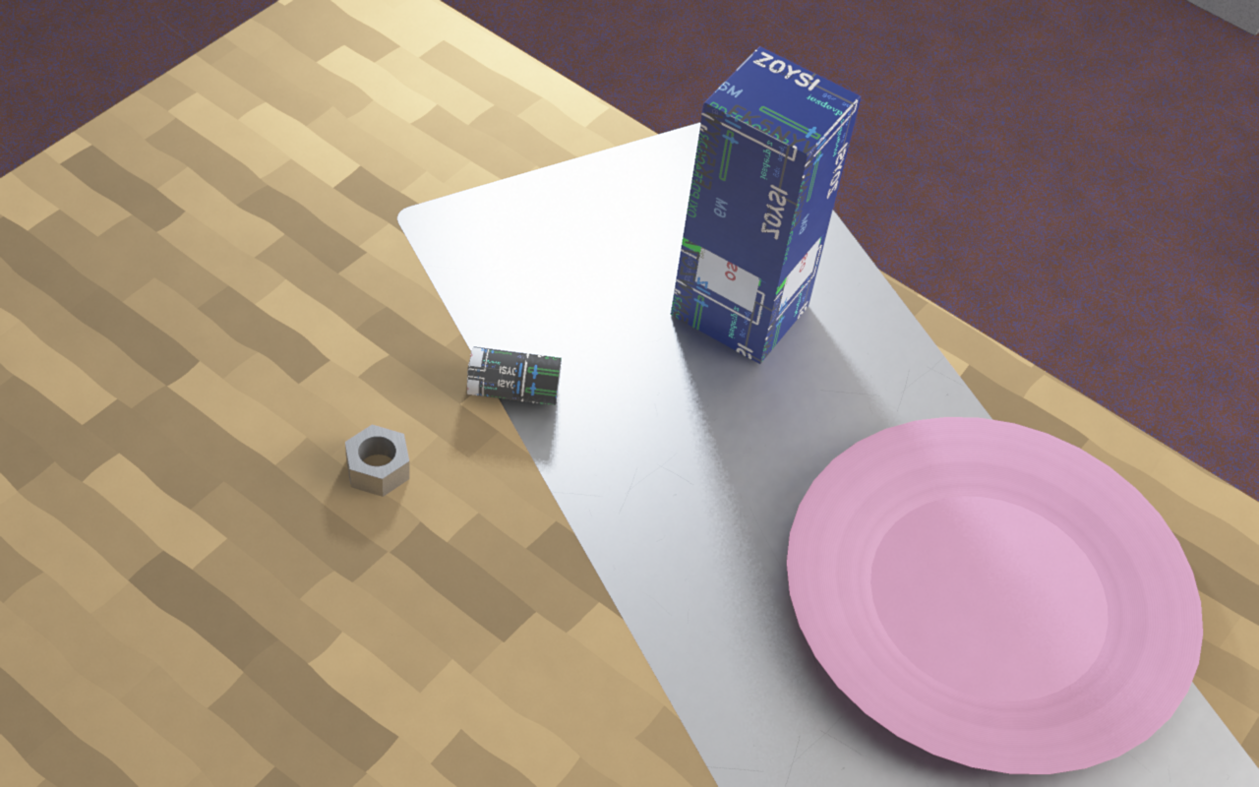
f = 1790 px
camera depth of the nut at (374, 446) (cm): 117.4
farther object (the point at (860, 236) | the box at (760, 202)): point at (860, 236)
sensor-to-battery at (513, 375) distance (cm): 119.6
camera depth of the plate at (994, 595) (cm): 115.0
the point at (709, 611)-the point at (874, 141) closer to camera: point at (709, 611)
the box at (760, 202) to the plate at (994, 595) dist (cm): 29.5
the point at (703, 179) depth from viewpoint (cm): 116.8
